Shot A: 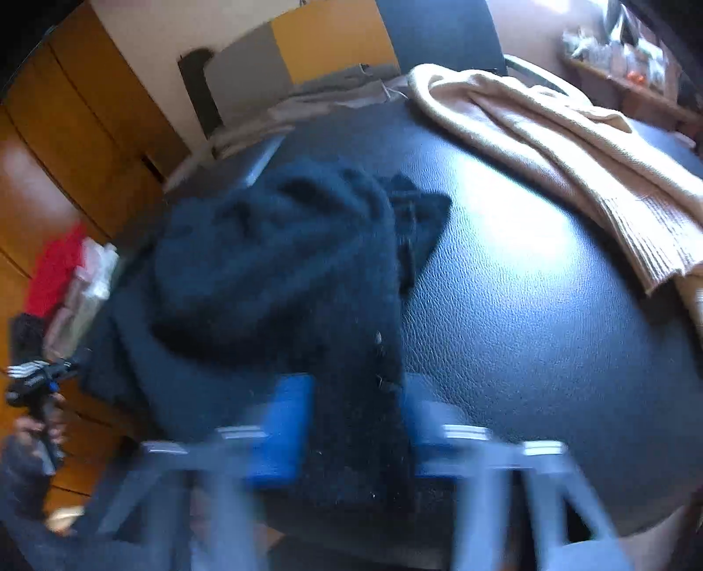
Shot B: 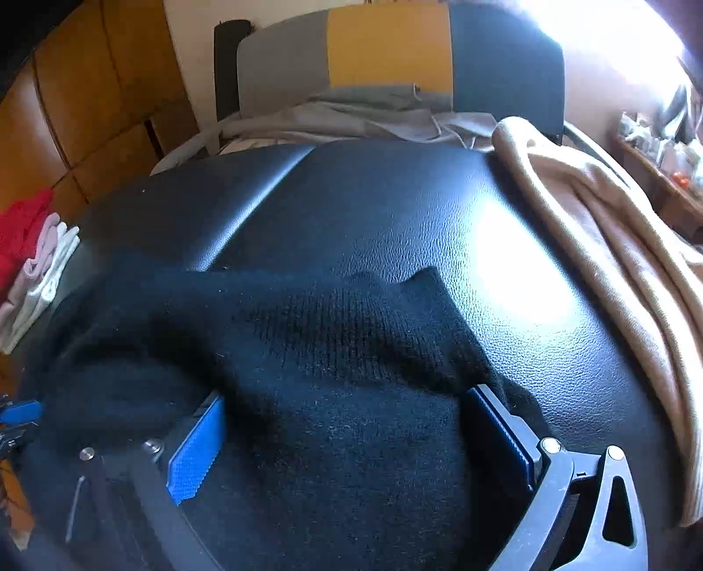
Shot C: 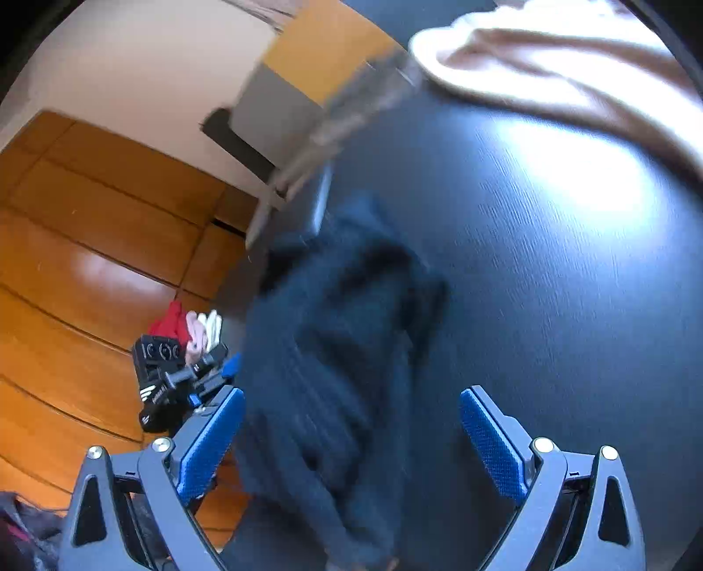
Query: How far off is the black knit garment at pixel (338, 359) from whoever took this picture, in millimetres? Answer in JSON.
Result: {"answer_mm": 177}
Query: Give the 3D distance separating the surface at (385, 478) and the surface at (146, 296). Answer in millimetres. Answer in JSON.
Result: {"answer_mm": 1346}
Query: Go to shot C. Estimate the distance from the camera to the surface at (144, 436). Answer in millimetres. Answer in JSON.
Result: {"answer_mm": 822}
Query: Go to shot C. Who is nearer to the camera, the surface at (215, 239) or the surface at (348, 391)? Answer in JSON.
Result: {"answer": "surface at (348, 391)"}
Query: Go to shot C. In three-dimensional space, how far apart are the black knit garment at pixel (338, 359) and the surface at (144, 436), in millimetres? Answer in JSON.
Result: {"answer_mm": 1232}
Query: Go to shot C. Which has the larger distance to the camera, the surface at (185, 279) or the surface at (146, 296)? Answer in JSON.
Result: {"answer": "surface at (185, 279)"}
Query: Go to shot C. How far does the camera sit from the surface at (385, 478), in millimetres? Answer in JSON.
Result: {"answer_mm": 144}
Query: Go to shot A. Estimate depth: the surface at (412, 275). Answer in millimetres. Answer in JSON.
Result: {"answer_mm": 174}
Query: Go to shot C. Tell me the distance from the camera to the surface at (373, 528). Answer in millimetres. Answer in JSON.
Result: {"answer_mm": 125}
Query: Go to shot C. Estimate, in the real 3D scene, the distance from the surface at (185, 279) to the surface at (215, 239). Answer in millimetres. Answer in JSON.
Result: {"answer_mm": 295}
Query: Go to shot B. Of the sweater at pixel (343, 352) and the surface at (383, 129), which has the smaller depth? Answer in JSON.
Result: {"answer": "sweater at pixel (343, 352)"}
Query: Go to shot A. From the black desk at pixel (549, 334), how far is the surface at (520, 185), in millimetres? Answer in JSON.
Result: {"answer_mm": 142}
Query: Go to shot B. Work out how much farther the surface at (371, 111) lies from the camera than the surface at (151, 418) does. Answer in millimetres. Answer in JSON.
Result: {"answer_mm": 481}
